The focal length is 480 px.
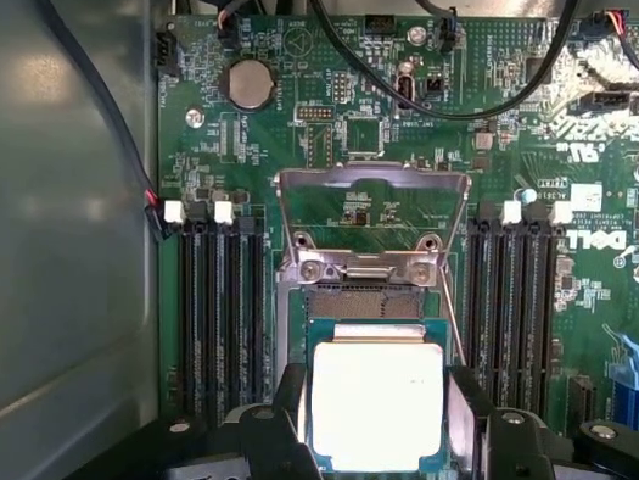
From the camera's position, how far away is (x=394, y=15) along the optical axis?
0.200m

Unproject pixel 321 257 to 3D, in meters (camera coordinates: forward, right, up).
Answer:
(0.197, 0.001, -0.007)

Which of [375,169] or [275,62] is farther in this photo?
[275,62]

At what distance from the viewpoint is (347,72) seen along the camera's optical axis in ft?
0.670

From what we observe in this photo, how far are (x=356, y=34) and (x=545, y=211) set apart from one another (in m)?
0.107

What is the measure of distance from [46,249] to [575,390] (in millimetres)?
209

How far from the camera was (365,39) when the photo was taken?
0.203 meters

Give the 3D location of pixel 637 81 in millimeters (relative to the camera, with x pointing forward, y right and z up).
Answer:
(195, 134, 67)

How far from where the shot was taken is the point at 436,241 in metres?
0.205

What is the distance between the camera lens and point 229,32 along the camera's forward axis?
195 millimetres

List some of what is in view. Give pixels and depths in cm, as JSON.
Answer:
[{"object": "chip", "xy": [377, 405], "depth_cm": 13.9}, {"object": "green board", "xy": [537, 128], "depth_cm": 20.0}, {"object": "socket", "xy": [365, 302], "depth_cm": 20.7}]

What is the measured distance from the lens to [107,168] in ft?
0.568

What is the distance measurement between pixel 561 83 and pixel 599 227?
6.4 centimetres

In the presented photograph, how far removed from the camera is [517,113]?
0.200m

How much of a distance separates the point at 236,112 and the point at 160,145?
0.037 meters

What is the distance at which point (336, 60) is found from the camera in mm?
204

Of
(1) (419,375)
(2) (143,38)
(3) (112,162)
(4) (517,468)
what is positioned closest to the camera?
(4) (517,468)

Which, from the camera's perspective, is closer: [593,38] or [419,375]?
[419,375]
